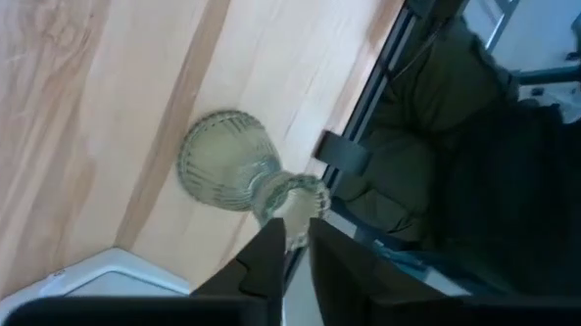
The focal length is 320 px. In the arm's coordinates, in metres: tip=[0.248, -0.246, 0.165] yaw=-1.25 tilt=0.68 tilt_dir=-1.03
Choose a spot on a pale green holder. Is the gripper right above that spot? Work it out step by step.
Pale green holder: pixel (231, 175)
Where the gripper would land: (163, 175)
Gap right in the image ≈ 0.023 m
Gap up in the image ≈ 0.004 m
Image right, in the arm's axes = (cos(yaw), sin(yaw)) = (cos(-1.25), sin(-1.25)) = (0.315, -0.949)
Image up, in the arm's axes = (-sin(yaw), cos(yaw)) = (0.949, 0.315)
Move = gap right × image right + gap up × image up = 0.023 × (0.315, -0.949) + 0.004 × (0.949, 0.315) = (0.011, -0.021) m
Target = tip + move = (0.248, -0.246) + (0.011, -0.021) = (0.259, -0.267) m
Distance to move = √(0.011² + (-0.021)²) = 0.024 m
Lined up (within 0.02 m)? 0.024 ≥ 0.02, so no
